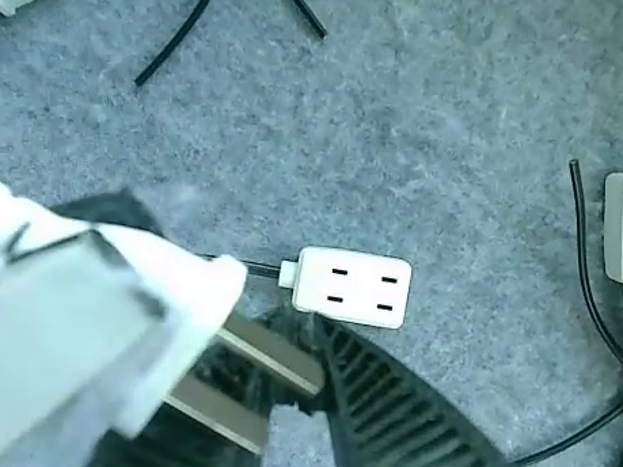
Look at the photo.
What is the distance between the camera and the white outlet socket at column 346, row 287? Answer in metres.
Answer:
approx. 0.265 metres
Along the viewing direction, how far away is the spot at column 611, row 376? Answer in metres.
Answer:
approx. 0.287 metres
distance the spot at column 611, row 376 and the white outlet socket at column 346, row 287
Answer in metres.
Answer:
approx. 0.137 metres
